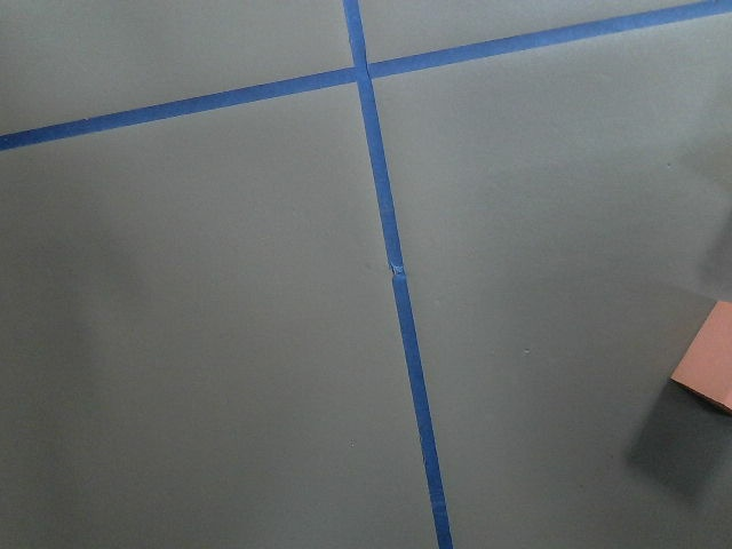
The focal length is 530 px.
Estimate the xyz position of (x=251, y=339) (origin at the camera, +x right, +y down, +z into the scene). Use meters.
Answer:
(-0.080, 0.043, 0.368)

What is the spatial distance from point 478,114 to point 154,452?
32.3 centimetres

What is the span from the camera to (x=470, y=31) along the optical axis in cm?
35.2

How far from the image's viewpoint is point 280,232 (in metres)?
0.363

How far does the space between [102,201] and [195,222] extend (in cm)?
6.5

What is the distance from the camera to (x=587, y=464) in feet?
1.206

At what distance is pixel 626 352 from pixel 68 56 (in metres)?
0.429

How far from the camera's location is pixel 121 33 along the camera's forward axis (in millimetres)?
358

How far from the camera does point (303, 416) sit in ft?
1.217

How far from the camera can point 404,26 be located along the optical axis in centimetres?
35.3

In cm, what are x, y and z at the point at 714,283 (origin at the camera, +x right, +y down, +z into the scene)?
(23.4, 0.4, 35.7)

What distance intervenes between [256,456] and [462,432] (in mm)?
145

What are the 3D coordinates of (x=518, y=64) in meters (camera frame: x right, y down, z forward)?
(0.101, -0.141, 0.352)

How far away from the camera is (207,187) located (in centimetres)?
36.3

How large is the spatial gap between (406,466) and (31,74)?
37.2 cm

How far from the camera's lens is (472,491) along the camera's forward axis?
1.217ft

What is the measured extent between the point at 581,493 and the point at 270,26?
383 millimetres

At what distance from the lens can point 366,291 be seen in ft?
1.195
